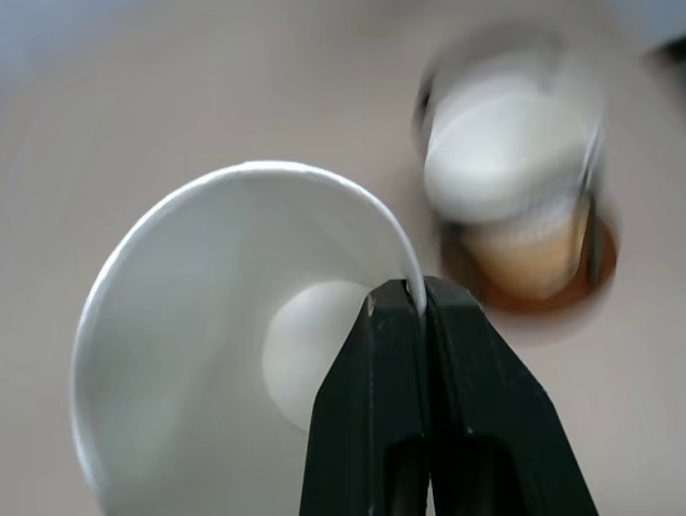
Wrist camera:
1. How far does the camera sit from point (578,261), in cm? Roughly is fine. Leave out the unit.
27
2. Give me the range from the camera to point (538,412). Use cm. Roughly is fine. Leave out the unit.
6
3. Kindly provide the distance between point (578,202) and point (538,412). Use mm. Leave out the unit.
177
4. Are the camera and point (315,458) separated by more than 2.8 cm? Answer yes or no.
yes
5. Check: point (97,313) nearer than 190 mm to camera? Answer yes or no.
yes
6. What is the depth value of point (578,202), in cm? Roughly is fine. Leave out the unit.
21
